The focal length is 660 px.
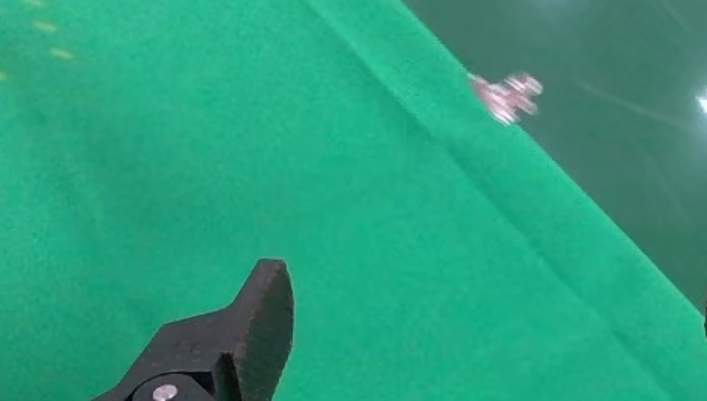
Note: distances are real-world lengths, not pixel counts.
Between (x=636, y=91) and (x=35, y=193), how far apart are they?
24.08 inches

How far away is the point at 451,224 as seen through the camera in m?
0.607

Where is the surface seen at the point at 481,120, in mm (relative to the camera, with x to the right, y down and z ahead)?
(133, -82, 676)

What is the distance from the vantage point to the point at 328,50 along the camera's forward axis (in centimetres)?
77.9

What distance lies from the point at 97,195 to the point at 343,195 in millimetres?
241

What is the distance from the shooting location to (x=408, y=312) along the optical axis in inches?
22.08

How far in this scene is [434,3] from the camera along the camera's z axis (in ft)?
2.610

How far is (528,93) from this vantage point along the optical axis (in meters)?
0.687

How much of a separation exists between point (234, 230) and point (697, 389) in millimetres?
428

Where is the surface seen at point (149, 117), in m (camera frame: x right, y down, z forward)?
(-0.211, -0.086, 0.748)

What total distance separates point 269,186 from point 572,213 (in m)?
0.294

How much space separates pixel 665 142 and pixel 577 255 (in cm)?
16.3

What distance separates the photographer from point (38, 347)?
603mm

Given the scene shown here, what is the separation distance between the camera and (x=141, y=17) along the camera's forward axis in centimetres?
86.1

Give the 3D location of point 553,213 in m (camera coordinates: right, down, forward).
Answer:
(0.185, 0.012, 0.593)

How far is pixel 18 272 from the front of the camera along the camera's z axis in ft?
2.133

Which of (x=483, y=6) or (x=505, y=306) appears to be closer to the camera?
(x=505, y=306)

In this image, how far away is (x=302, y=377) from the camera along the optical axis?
21.40 inches

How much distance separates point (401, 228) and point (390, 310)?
84 millimetres
